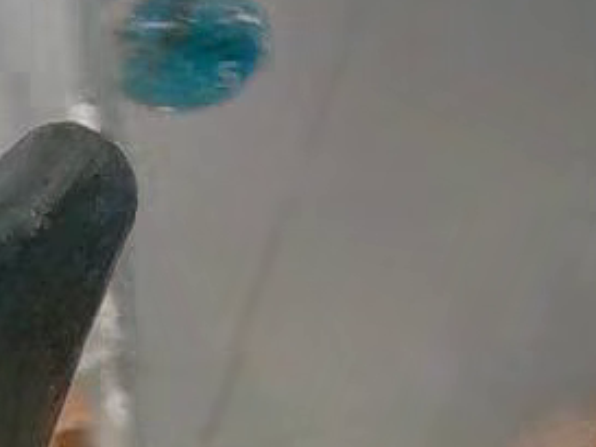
Q1. Say the depth of pixel 278,64. Give it in cm. Roughly is fine. Tell me briefly.
A1. The camera is 42 cm from pixel 278,64.

Q2. How far away does pixel 269,371 sit from the point where this was shot, in cm? Roughly is fine. Tell me briefly.
A2. 54 cm from the camera.

Q3. Which object lies further away from the lens, pixel 158,293 or pixel 73,27? Tell me briefly.
A3. That would be pixel 158,293.

Q4. Estimate depth: pixel 108,153. Give it in cm. Roughly is fine. Tell me briefly.
A4. Around 10 cm.

Q5. farther from camera: pixel 210,262 or pixel 188,73? Tell me briefly.
A5. The more distant is pixel 210,262.

Q6. Give me the direct distance from pixel 278,64 to pixel 210,262. Give it in cm. Roughly is fine. Tell me briefly.
A6. I get 12 cm.

